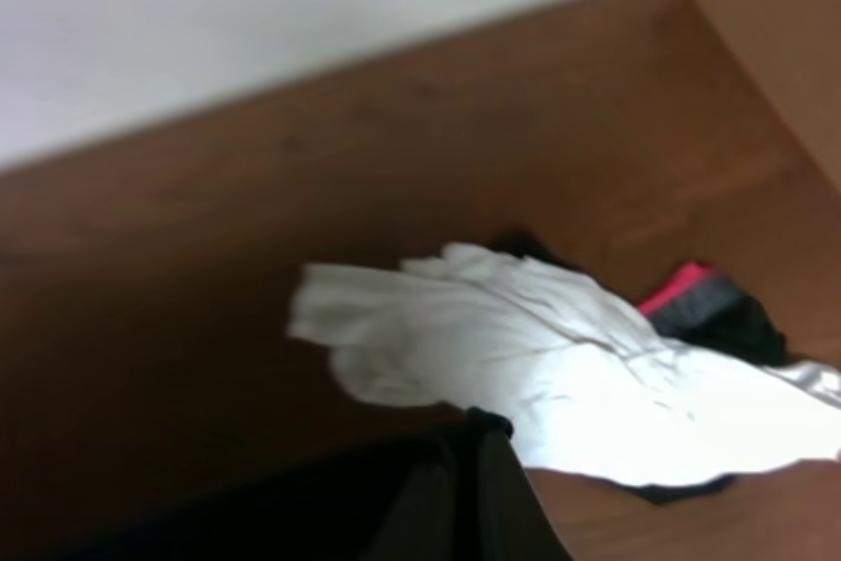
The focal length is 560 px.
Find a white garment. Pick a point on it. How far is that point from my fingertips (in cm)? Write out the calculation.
Where the fingertips would meet: pixel (468, 478), depth ≈ 9.5 cm
White garment: pixel (487, 329), depth ≈ 50.5 cm
Forward = object depth − fingertip depth = 50.5 − 9.5 = 41.0 cm
Right of the fingertips ≈ 1.6 cm
Down from the fingertips ≈ 1.6 cm
Total distance = √(forward² + right² + down²) = √(41.0² + 1.6² + 1.6²) = 41.1 cm
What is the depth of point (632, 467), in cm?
48.5
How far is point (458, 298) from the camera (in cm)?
52.1
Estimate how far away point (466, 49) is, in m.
0.683
